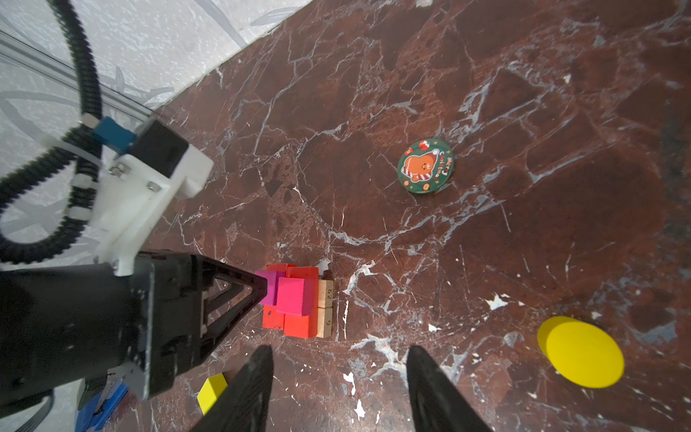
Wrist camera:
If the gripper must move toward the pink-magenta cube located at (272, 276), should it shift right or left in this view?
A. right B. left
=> B.
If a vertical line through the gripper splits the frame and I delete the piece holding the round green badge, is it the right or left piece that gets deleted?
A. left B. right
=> B.
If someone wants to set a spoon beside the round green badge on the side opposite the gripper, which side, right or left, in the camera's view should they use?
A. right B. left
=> A.
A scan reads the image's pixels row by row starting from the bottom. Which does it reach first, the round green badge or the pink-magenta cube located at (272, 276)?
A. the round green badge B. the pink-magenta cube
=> B.
